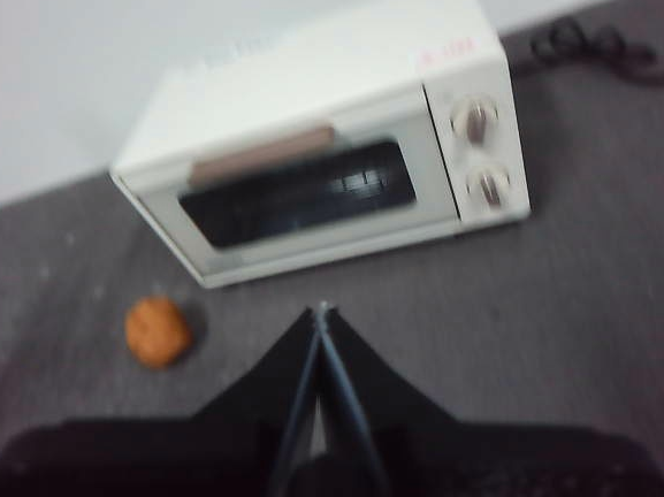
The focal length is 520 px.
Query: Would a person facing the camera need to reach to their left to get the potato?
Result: no
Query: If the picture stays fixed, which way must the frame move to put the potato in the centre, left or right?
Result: left
